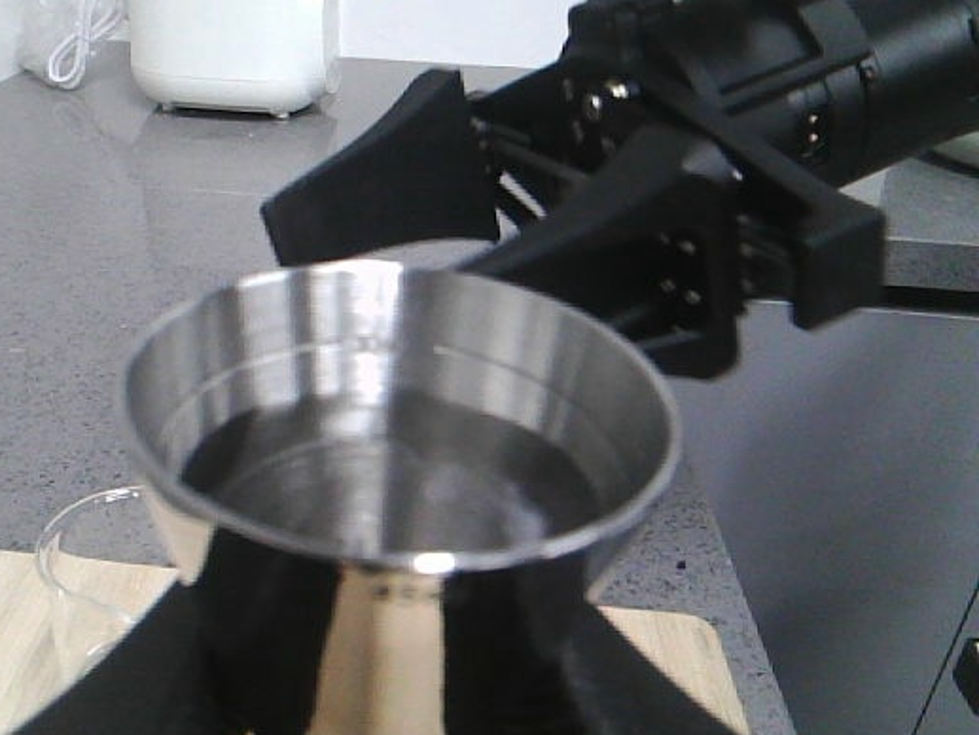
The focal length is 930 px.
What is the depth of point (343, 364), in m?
0.112
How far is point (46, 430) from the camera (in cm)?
42.5
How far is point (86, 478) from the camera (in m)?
0.397
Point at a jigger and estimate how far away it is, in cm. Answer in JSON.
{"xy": [400, 465], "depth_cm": 11.5}
